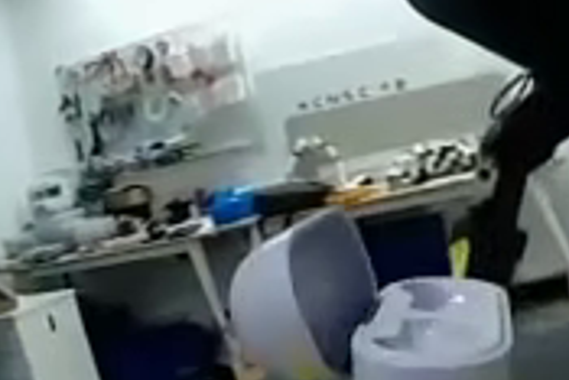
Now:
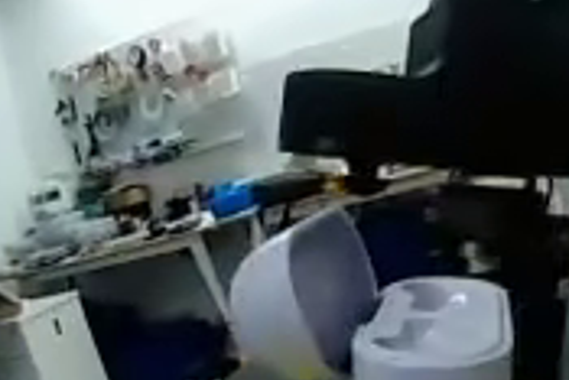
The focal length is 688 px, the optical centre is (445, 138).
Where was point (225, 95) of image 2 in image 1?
[231, 102]
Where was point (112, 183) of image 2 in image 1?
[113, 182]
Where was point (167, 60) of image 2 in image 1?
[174, 63]
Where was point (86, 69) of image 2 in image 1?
[92, 67]
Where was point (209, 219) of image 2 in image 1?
[209, 225]
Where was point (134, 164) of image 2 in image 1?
[137, 164]
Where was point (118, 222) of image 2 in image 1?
[118, 222]
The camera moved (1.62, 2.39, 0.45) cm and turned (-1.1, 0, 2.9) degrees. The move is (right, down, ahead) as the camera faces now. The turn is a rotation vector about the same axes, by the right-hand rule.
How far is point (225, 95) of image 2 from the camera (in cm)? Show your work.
Same point in image 1: (231, 102)
Lens distortion: too large to triangulate
Estimated depth ~ 322.3 cm
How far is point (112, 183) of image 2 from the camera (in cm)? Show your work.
Same point in image 1: (113, 182)
Lens distortion: too large to triangulate
Estimated depth ~ 331.9 cm
